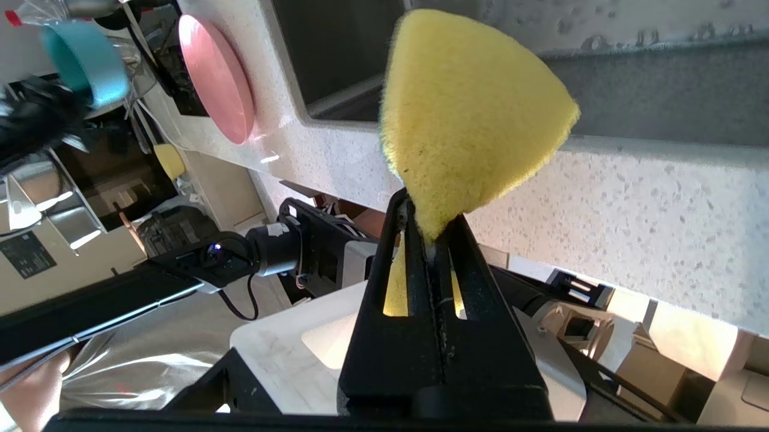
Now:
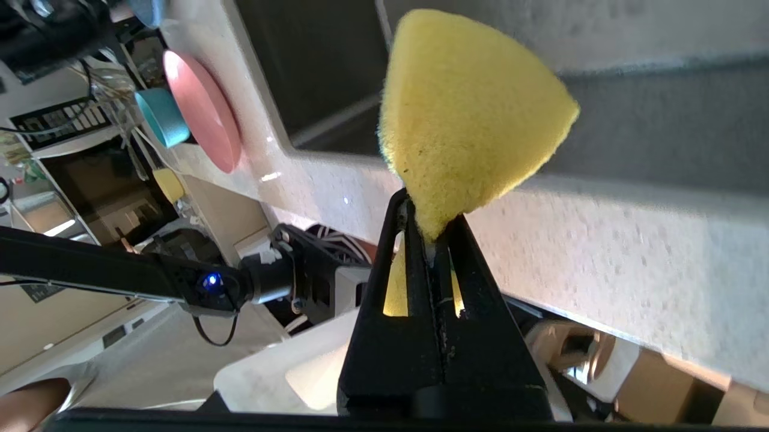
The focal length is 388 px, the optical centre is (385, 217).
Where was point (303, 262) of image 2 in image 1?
[310, 237]
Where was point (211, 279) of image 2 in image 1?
[215, 246]
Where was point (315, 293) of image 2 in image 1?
[321, 268]
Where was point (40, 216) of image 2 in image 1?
[37, 186]
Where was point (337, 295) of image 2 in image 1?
[345, 269]
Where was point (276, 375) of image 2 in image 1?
[292, 336]
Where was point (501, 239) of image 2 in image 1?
[530, 202]
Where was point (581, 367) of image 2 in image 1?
[582, 348]
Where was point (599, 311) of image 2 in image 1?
[628, 272]
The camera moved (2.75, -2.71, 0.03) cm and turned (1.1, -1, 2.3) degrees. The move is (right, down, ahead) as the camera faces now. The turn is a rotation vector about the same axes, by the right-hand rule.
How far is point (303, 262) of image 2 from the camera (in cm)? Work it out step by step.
In image 1: (310, 237)
Lens distortion: small
With the camera's turn undone = (310, 237) rotated by (-1.1, 1, -2.3) degrees = (318, 247)
Shift in x = 318 - 303 = 15 px
Pixels from centre = 318 - 385 = -67 px
Depth = (focal length × move right - pixels from centre × move ahead) / shift = (388 × 2.75 - (-67) × 0.03) / 15 = (1067 - (-2.01)) / 15 = 1069.01 / 15 = 71.3 cm
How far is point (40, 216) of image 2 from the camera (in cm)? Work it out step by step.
In image 1: (37, 186)
Lens distortion: small
With the camera's turn undone = (37, 186) rotated by (-1.1, 1, -2.3) degrees = (49, 208)
Shift in x = 49 - 40 = 9 px, too small to triangulate
Depth ≈ 126.5 cm
